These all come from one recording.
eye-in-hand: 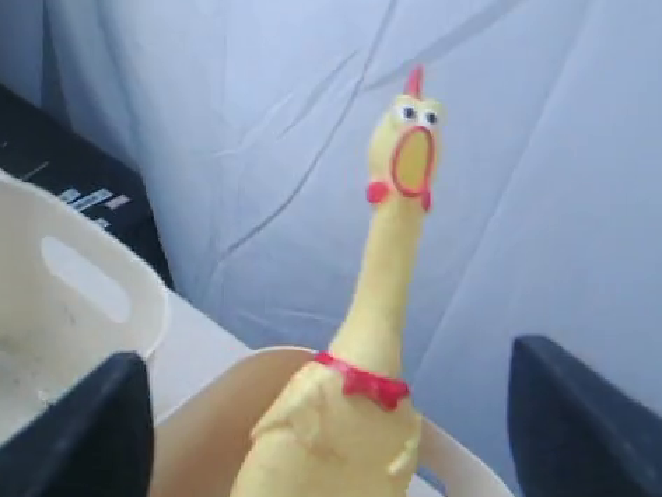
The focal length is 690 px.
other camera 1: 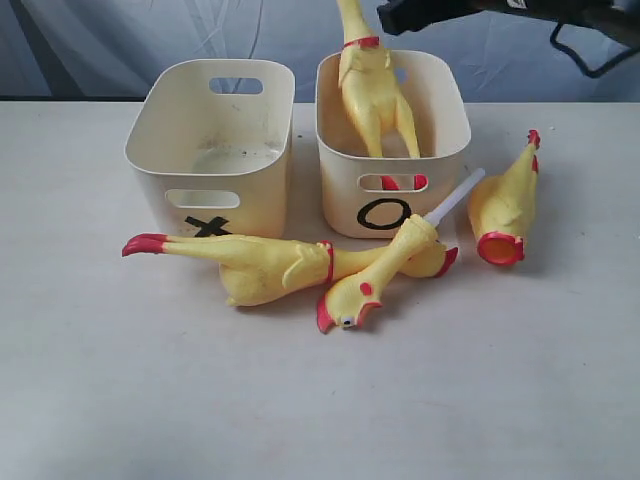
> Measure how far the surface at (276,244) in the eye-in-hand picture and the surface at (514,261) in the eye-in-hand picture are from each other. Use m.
0.236m
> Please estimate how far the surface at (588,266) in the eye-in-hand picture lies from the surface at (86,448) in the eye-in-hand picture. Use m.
0.454m
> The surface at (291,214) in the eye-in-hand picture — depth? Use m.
0.635m
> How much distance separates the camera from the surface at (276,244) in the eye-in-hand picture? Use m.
0.660m
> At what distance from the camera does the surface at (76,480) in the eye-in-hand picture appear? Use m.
0.090m
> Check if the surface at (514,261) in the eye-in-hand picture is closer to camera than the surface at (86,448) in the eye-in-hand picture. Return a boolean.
false
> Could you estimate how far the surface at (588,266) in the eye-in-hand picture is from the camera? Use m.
0.493m
